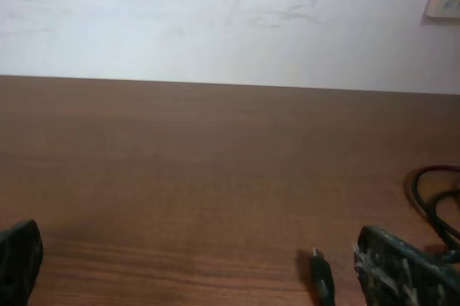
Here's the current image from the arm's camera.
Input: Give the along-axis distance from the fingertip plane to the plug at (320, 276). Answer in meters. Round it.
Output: Looks like 0.11 m.
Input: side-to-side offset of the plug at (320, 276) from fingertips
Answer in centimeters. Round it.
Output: Roughly 10 cm right for the plug at (320, 276).
